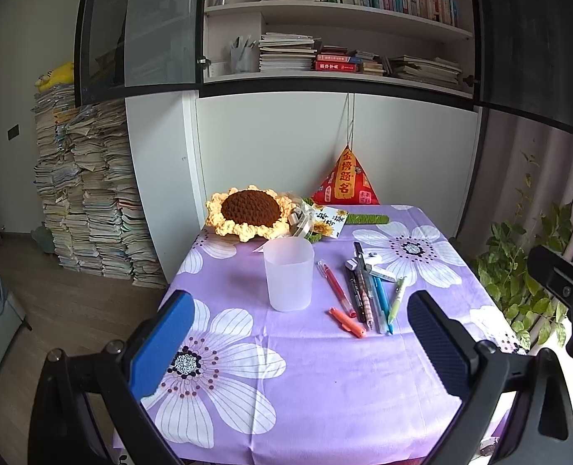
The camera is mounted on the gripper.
Input: Say how far the spot at (x=333, y=34) is from the spot at (x=361, y=384).
[A] 120.1 cm
[B] 33.4 cm
[C] 78.3 cm
[D] 51.1 cm
Output: A
Input: Which is closest to the camera between the purple flowered cloth at (x=323, y=405) and the spot at (x=286, y=89)?
[A] the spot at (x=286, y=89)
[B] the purple flowered cloth at (x=323, y=405)
Output: B
Input: From where the camera sits, does the spot at (x=152, y=153) lie nearer than the spot at (x=95, y=272)?
[A] No
[B] Yes
Output: B
Input: Determine the additional camera distance of the spot at (x=333, y=34) over the spot at (x=361, y=384).
[A] 121.3 cm
[B] 57.9 cm
[C] 83.8 cm
[D] 175.6 cm
Output: B
Input: Tell me how far into the scene the spot at (x=126, y=91) sits, measured from the camera.
[A] 71.6 cm
[B] 21.1 cm
[C] 11.4 cm
[D] 38.9 cm
Output: D
Input: What distance separates the spot at (x=318, y=137) from the camera?
[A] 79.1 cm
[B] 119.6 cm
Output: A
